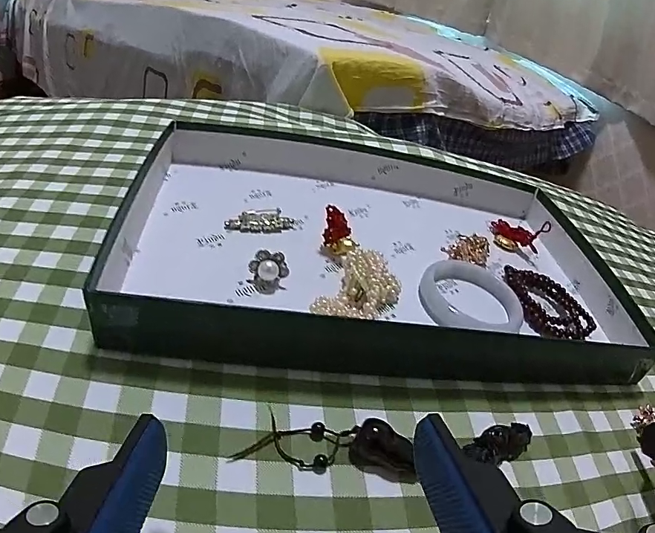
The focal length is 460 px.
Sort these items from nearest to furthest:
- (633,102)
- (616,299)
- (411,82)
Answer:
(616,299), (411,82), (633,102)

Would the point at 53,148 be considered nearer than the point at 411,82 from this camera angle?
Yes

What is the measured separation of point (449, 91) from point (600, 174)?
117.5cm

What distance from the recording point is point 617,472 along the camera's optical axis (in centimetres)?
19.1

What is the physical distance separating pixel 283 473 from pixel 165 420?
0.05 m

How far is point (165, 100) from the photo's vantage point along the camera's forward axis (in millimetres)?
454

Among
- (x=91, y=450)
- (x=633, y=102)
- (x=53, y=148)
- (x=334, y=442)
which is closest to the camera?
(x=91, y=450)

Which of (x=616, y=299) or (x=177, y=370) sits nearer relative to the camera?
(x=177, y=370)

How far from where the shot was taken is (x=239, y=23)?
62.3 centimetres

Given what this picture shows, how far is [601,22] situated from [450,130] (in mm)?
1103

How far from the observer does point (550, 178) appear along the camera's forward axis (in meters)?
1.71

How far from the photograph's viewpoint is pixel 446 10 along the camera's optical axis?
1.70m

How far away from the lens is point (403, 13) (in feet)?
6.05

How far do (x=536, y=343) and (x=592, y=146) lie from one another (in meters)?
1.72

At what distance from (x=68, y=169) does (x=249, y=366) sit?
0.769ft

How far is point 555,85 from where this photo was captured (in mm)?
1499

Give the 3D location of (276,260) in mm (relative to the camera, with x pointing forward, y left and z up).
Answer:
(242, 27, 3)

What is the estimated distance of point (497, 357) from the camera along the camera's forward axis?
0.697 feet

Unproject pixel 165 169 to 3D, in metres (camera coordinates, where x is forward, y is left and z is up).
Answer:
(0.322, 0.119, 0.074)

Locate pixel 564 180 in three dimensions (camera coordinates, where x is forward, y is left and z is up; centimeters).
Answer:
(167.2, -96.6, 36.6)

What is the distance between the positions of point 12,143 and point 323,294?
32.2 cm

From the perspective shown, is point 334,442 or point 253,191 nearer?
point 334,442

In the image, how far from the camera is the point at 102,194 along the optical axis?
11.44 inches
